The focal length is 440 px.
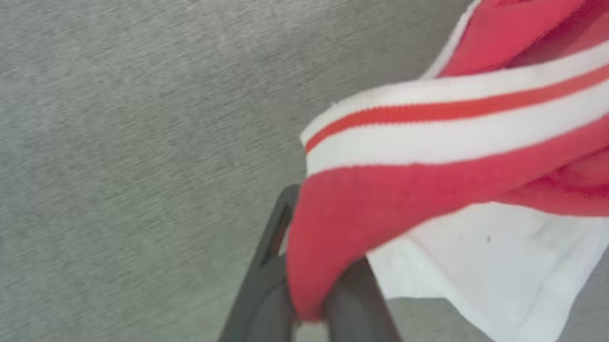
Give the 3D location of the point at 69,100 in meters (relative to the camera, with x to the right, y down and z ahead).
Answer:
(-0.088, -0.026, 0.162)

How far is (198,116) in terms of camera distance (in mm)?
164

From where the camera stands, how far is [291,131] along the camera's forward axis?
166mm

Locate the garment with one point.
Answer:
(548, 84)

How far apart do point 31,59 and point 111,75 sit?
31mm

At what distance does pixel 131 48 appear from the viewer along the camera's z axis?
161 millimetres

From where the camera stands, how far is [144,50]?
0.161 m

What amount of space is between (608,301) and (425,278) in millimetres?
96

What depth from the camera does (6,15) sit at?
0.160m

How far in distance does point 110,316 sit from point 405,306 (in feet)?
0.373

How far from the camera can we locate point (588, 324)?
191 millimetres

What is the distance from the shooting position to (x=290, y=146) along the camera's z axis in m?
0.166

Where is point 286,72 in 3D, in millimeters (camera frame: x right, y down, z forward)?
(-7, -38, 164)

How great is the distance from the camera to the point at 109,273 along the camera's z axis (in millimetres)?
169

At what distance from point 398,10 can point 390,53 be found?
0.017 m
